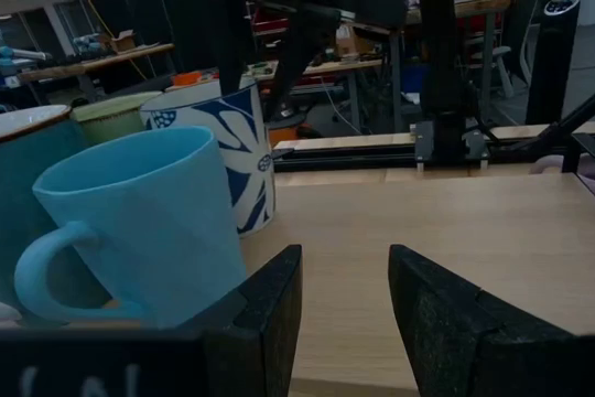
| lateral and vertical fingertip move to the light blue mug at pixel x=133, y=196 | Left: 8.9 cm, up: 0.6 cm. |
| TCP to the green mug at pixel x=109, y=119 along tool axis | 15.8 cm. |
| the green mug at pixel x=109, y=119 left-right relation to gripper | Left. |
| the light blue mug at pixel x=133, y=196 offset from the fingertips along pointing direction | 4.6 cm. |
